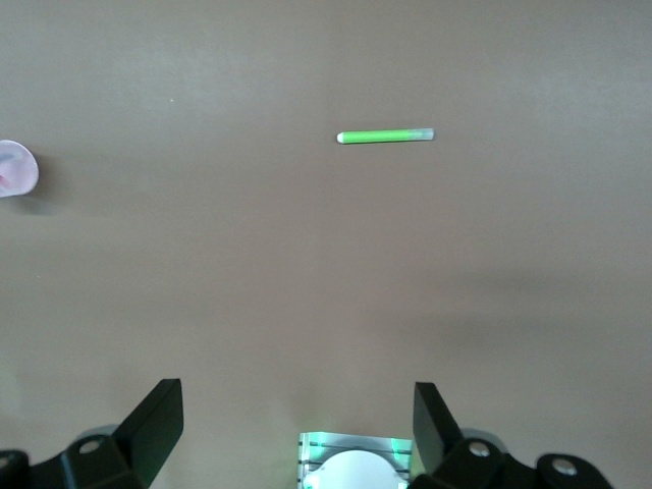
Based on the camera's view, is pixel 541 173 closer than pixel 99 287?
Yes

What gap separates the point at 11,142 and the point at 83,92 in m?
0.13

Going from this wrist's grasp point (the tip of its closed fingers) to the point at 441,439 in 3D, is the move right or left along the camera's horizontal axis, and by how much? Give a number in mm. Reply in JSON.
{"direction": "right", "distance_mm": 44}

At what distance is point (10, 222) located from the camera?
2.038 ft

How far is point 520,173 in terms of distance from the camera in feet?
1.84

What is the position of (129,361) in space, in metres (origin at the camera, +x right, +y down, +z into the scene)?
(-0.339, 0.196, 0.667)

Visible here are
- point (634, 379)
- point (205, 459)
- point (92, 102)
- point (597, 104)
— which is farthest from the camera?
point (205, 459)

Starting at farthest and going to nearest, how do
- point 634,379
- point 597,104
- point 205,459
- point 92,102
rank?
1. point 205,459
2. point 634,379
3. point 92,102
4. point 597,104

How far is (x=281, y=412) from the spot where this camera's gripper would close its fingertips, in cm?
56.2

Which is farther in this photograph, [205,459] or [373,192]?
[205,459]

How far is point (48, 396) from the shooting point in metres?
0.69

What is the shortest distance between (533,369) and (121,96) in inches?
29.85

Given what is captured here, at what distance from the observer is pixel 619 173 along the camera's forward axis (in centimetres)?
55.5

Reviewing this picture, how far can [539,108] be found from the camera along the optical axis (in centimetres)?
54.1

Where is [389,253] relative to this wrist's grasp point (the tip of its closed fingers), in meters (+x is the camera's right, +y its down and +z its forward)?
(0.103, -0.049, 0.435)

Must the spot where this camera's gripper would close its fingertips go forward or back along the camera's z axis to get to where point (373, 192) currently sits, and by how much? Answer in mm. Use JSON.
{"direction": "forward", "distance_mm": 416}

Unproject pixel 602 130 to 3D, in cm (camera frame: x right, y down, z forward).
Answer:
(38.1, -16.0, 54.3)

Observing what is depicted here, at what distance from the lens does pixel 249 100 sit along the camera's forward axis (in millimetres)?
560

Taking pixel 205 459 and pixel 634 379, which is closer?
pixel 634 379

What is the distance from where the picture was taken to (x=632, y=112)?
0.54m

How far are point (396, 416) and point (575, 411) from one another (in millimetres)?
292

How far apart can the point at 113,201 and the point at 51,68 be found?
0.667 ft

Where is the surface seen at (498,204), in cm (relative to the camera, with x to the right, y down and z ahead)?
(24.8, -6.1, 57.4)

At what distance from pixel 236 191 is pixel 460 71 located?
0.36 meters

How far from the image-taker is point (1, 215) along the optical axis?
0.62 meters

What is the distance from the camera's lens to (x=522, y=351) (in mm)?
625

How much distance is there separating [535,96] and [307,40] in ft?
1.06
